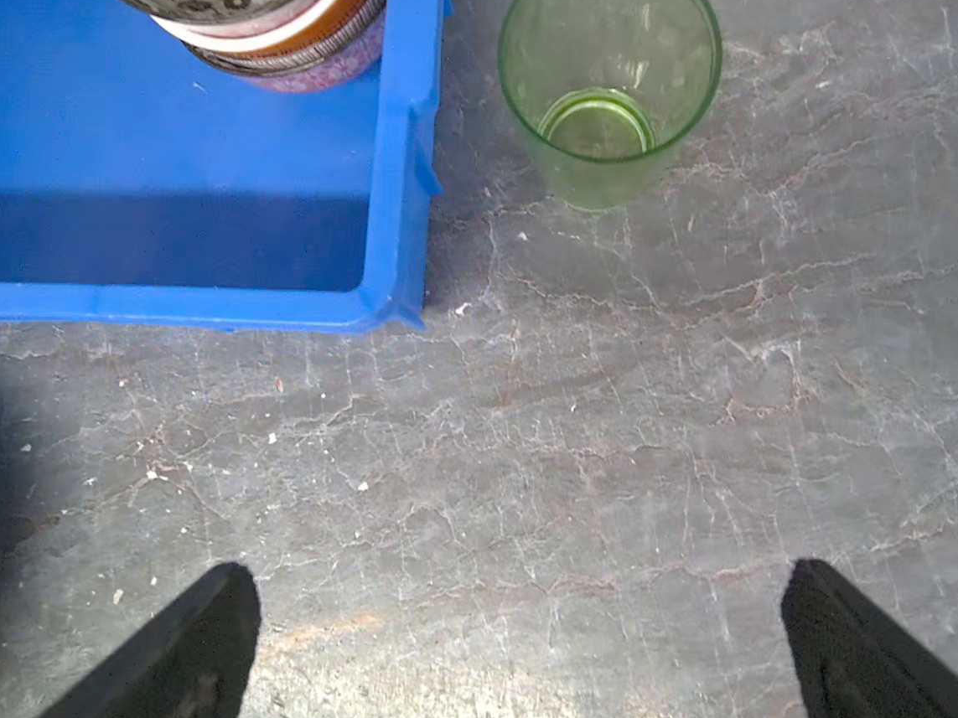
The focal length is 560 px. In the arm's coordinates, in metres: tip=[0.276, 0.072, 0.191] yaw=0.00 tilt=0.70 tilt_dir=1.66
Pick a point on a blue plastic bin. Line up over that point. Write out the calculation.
Blue plastic bin: pixel (34, 169)
Spot straight below the gripper: (545, 487)
Error right in the picture ≈ -0.284 m
Error up in the picture ≈ 0.159 m
Picture right, in the arm's axes = (cos(yaw), sin(yaw)) = (cos(0.00), sin(0.00)) = (1.000, 0.000)
Picture up, in the arm's axes = (-sin(yaw), cos(yaw)) = (0.000, 1.000)
Move = error right × picture right + error up × picture up = -0.284 × (1.000, 0.000) + 0.159 × (0.000, 1.000) = (-0.284, 0.159) m
Goal = tip + move = (0.276, 0.072) + (-0.284, 0.159) = (-0.008, 0.231) m
Length of the move = √((-0.284)² + 0.159²) = 0.325 m
Lined up to begin with (within 0.02 m)? 0.325 ≥ 0.02, so no
